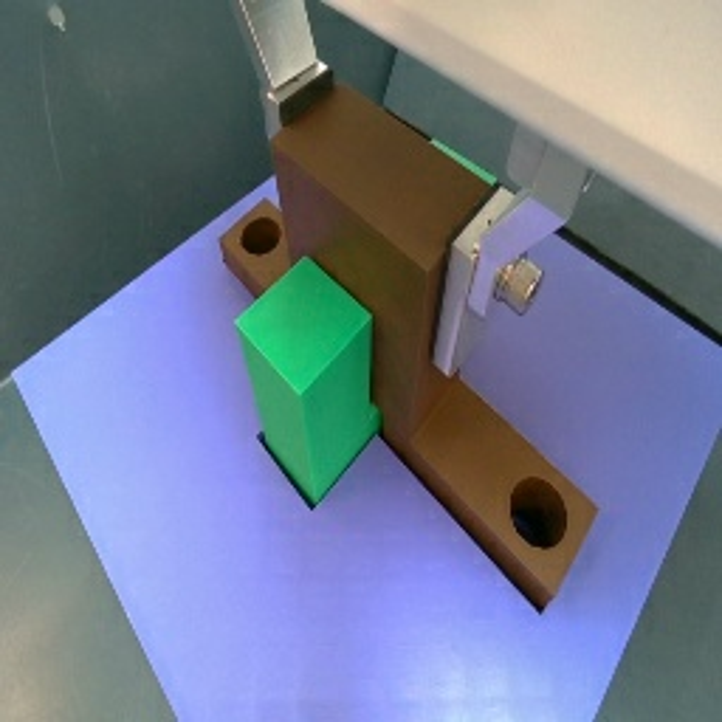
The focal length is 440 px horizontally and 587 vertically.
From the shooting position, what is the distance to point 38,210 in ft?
0.804

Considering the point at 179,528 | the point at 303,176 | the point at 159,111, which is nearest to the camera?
the point at 303,176

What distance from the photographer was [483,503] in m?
0.155

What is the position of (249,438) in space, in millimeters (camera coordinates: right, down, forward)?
(-41, 23, 176)

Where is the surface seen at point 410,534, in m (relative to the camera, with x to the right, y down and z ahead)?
(0.021, 0.047, 0.158)

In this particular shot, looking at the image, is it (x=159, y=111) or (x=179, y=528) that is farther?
(x=159, y=111)

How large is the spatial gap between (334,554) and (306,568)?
0.034ft

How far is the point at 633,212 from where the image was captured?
11.05 inches

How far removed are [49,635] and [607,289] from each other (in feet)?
0.931

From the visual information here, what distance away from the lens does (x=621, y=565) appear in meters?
0.152

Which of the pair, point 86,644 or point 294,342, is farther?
point 86,644

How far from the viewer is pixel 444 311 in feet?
0.403

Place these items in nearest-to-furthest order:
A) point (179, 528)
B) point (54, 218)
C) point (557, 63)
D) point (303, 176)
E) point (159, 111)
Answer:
point (557, 63) < point (303, 176) < point (179, 528) < point (54, 218) < point (159, 111)

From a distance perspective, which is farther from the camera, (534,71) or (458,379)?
(458,379)

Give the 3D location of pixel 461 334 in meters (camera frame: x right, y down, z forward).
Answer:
(0.031, -0.006, 0.125)

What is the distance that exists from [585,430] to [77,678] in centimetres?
22.5

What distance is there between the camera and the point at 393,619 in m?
0.145

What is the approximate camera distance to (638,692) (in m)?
0.182

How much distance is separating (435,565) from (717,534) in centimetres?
16.0

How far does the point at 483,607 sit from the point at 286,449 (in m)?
0.079

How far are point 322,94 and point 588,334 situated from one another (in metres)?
0.143

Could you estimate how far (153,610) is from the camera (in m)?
0.147

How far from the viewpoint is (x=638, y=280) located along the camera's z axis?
0.285 meters
